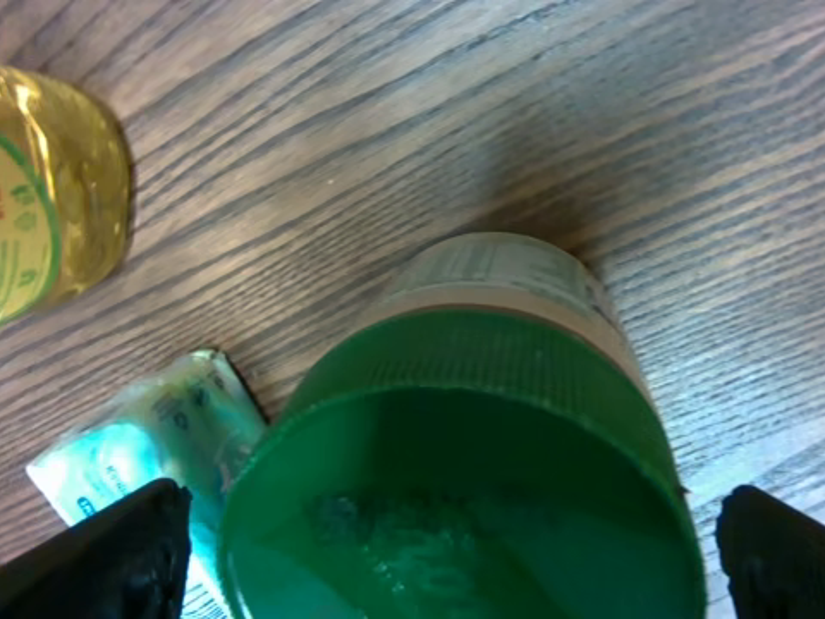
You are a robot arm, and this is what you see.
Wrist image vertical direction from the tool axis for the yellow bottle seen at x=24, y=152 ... Up.
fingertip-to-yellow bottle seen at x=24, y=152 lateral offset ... Left by 9 centimeters.
